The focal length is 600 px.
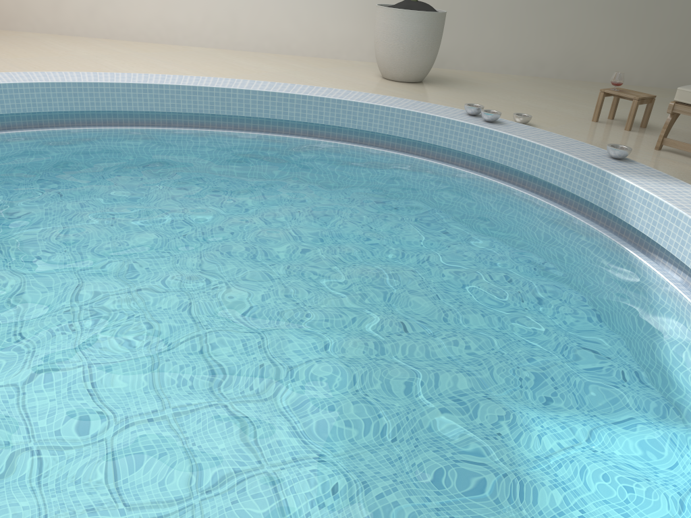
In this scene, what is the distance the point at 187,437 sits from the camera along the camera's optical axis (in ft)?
5.58

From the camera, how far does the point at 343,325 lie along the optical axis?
7.52 ft

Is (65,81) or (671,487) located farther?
(65,81)

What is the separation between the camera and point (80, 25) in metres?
6.44

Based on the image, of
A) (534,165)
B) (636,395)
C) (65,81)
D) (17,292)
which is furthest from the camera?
(65,81)

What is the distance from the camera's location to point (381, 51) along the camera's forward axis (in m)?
5.57

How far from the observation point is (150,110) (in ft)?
14.4

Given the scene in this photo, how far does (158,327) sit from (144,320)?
7 centimetres

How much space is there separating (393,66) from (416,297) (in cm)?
362

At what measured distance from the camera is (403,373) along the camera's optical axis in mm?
2057

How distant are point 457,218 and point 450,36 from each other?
12.8 feet

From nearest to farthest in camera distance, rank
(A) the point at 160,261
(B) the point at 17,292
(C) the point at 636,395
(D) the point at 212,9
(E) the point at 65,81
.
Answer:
1. (C) the point at 636,395
2. (B) the point at 17,292
3. (A) the point at 160,261
4. (E) the point at 65,81
5. (D) the point at 212,9

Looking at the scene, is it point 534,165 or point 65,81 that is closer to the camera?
point 534,165

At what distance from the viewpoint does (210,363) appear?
2.01m

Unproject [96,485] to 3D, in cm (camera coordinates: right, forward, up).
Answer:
(-64, 153, -58)

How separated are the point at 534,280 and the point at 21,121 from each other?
3596mm

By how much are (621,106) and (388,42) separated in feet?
7.35

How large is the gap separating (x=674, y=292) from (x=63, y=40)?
6.06m

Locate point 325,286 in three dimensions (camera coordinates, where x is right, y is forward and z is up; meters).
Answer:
(-0.08, 2.55, -0.12)

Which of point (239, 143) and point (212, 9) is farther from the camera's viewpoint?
point (212, 9)

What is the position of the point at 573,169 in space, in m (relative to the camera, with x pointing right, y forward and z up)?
(1.34, 3.52, 0.53)

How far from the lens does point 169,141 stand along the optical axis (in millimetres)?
4209

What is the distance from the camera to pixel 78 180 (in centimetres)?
340
